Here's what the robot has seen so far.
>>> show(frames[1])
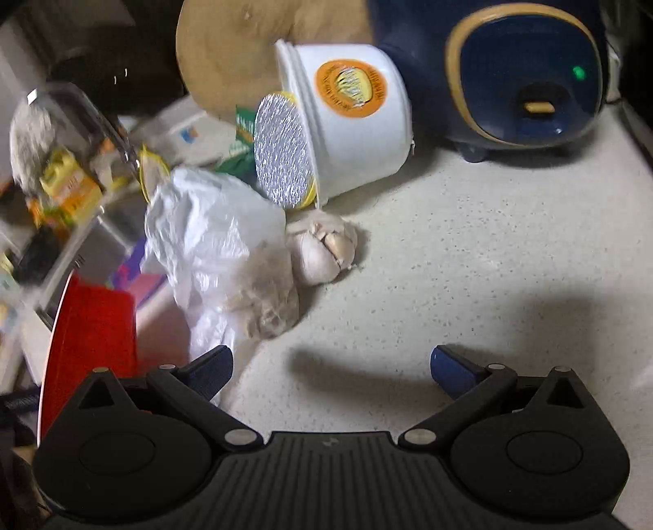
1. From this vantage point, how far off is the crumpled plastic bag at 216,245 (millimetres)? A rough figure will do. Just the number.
173
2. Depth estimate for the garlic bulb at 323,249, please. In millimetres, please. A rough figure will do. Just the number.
188
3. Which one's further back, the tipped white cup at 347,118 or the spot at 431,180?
spot at 431,180
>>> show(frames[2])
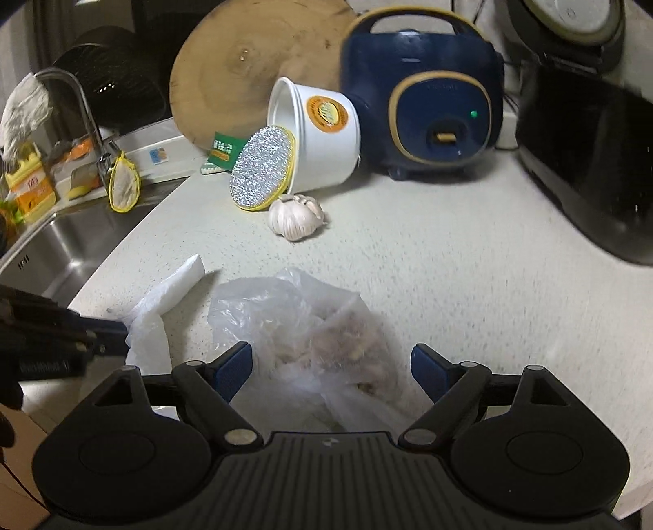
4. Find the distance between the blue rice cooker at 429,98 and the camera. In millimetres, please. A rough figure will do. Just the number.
256
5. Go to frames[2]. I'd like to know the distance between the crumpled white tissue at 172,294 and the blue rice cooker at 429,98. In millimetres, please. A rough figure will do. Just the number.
298
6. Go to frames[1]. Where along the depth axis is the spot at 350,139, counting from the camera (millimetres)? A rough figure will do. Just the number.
177
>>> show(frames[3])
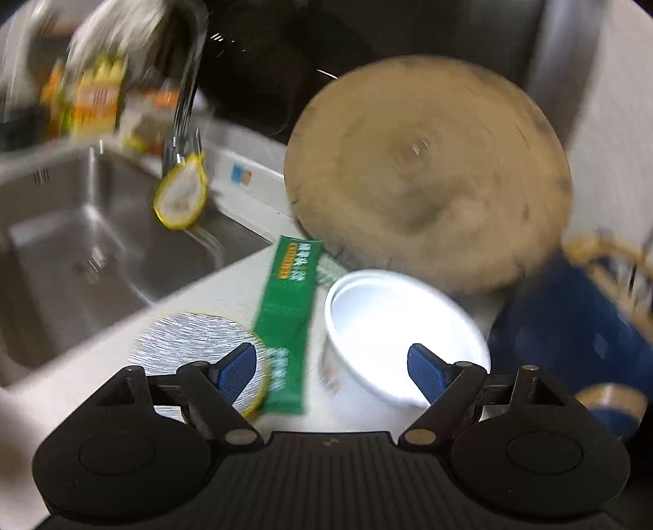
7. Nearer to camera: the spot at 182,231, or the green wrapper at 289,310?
green wrapper at 289,310
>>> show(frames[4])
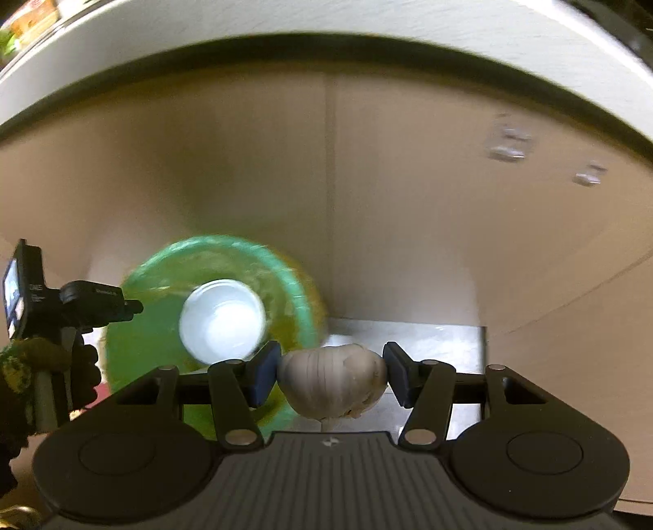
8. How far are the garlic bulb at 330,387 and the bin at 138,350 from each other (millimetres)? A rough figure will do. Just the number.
411
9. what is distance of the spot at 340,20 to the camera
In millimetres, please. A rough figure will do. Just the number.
134
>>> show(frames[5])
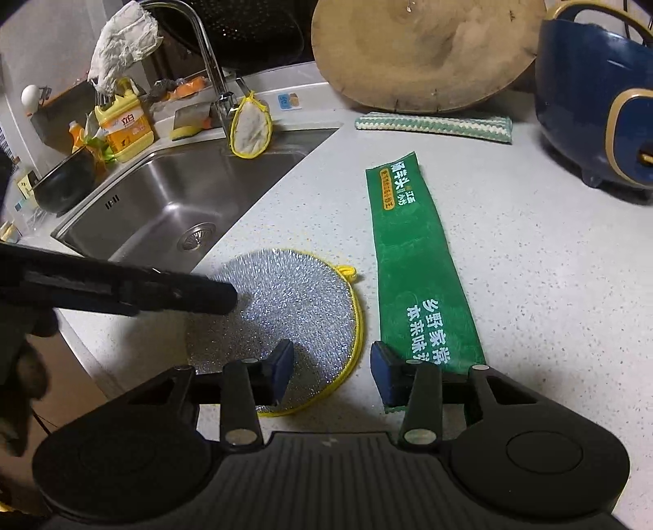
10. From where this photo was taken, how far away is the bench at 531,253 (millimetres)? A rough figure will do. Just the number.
201
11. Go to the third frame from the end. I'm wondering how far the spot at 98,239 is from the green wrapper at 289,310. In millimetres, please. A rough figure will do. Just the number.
616
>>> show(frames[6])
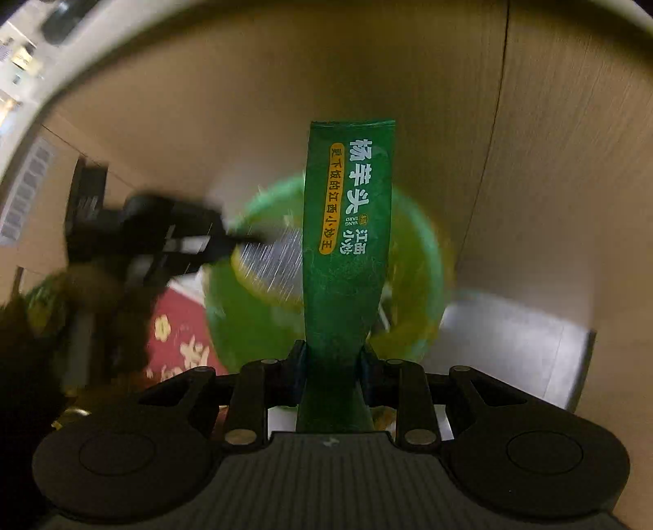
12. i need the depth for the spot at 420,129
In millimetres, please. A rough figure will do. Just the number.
268
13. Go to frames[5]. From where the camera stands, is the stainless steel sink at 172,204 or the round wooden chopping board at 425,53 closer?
round wooden chopping board
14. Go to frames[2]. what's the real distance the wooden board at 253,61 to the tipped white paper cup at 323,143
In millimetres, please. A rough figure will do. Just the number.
298
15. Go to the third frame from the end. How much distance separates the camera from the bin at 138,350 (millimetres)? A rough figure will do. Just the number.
388
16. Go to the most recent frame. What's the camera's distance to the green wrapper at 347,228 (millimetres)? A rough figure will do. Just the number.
126
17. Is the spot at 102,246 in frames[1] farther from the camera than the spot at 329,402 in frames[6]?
yes
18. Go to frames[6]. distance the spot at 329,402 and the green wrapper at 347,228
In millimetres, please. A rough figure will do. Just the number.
73
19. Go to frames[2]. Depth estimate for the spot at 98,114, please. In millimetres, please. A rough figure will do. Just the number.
536
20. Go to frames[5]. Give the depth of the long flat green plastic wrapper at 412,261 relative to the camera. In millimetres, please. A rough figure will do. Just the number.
196
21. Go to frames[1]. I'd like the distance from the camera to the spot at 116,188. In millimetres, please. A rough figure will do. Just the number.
695
